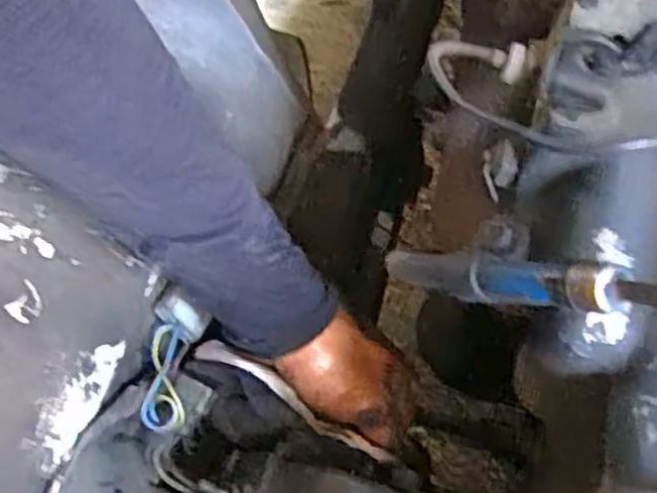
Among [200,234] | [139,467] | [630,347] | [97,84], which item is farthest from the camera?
[139,467]

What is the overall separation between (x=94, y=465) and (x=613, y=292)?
0.29m

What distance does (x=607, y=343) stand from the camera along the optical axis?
222 millimetres

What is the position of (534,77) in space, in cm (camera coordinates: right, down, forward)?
(8.2, -6.8, 29.3)

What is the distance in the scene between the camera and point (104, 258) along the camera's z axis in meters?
0.40

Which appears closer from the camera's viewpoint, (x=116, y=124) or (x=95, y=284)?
(x=116, y=124)

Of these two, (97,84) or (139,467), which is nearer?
(97,84)

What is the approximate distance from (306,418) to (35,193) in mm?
179

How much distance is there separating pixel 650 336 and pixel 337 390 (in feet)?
0.64

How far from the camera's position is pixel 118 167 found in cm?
31.8

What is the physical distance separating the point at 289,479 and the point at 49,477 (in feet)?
0.37

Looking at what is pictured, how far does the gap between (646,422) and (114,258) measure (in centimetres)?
28.4

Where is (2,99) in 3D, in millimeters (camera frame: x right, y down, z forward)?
(-123, -56, 290)

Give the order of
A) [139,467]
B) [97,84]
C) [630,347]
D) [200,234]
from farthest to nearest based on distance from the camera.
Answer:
1. [139,467]
2. [200,234]
3. [97,84]
4. [630,347]

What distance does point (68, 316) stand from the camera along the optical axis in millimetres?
383

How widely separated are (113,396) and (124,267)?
0.218 feet

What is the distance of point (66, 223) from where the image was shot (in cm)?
39.1

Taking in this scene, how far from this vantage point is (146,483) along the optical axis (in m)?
0.46

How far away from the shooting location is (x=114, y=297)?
1.304ft

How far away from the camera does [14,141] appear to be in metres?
0.30

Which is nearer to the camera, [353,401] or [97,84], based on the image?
[97,84]

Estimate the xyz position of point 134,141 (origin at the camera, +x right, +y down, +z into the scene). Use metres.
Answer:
(-0.080, -0.044, 0.315)

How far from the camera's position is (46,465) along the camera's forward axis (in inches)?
14.37
